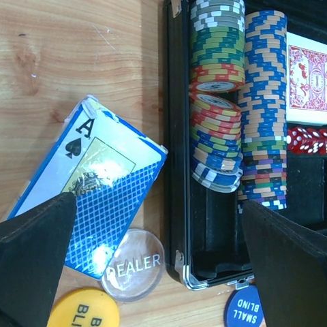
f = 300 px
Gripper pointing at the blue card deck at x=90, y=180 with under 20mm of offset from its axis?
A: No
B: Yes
A
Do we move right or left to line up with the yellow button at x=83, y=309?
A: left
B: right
A
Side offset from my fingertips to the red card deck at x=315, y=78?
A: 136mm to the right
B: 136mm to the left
A
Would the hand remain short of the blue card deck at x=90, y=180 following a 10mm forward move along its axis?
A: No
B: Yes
B
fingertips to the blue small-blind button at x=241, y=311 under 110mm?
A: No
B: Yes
A
